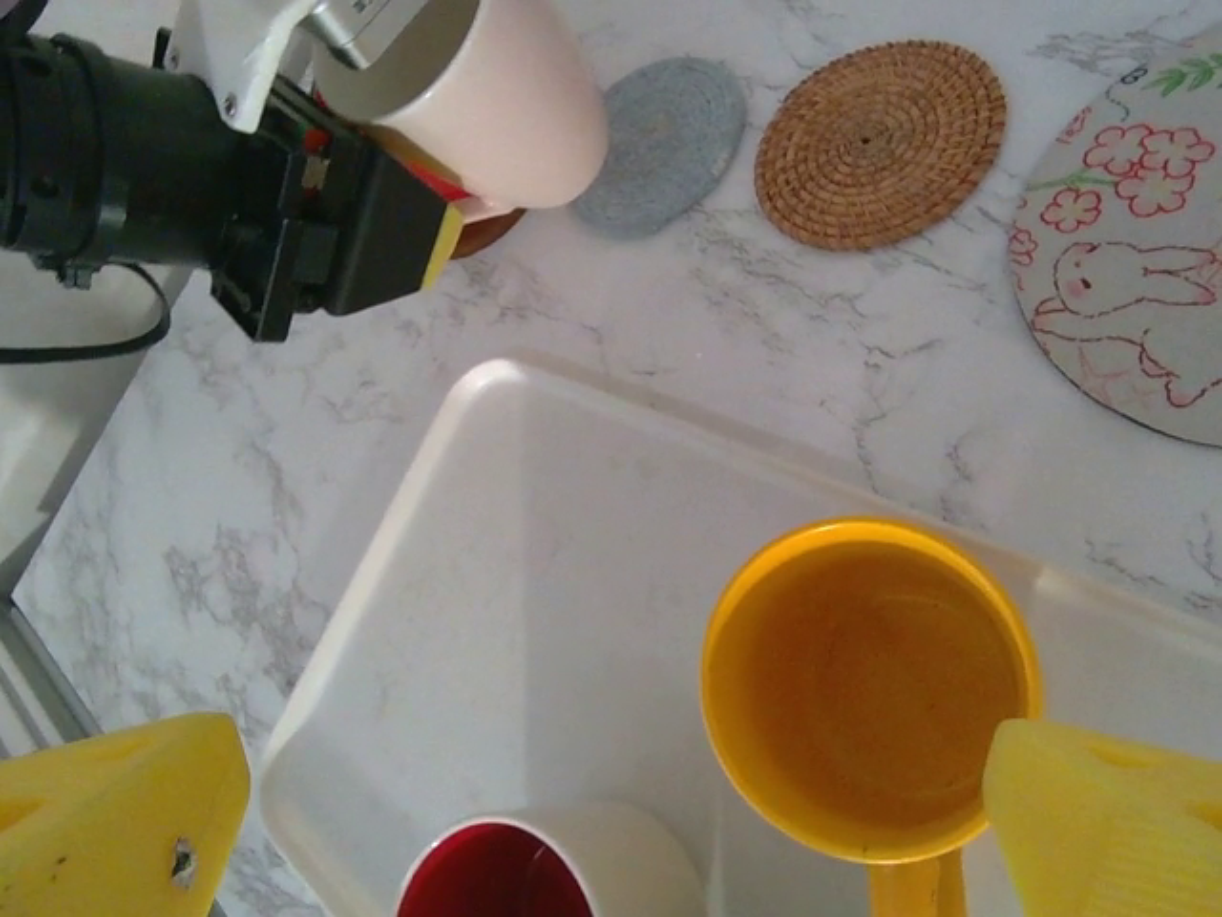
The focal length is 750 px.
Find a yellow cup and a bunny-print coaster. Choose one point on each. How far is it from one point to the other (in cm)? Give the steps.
Yellow cup: pixel (867, 688), depth ≈ 26.1 cm
Bunny-print coaster: pixel (1125, 287), depth ≈ 26.9 cm
Offset in the image plane ≈ 17.2 cm
Depth offset = 26.9 - 26.1 = 0.8 cm
Distance = sqrt(offset in the image plane^2 + depth offset^2) = sqrt(17.2^2 + 0.8^2) = 17.2 cm
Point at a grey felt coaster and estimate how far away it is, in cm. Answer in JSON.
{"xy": [657, 121], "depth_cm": 40.0}
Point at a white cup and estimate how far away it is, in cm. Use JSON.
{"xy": [501, 86], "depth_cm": 25.9}
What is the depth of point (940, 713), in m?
0.249
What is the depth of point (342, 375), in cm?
47.2
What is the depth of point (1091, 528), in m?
0.253
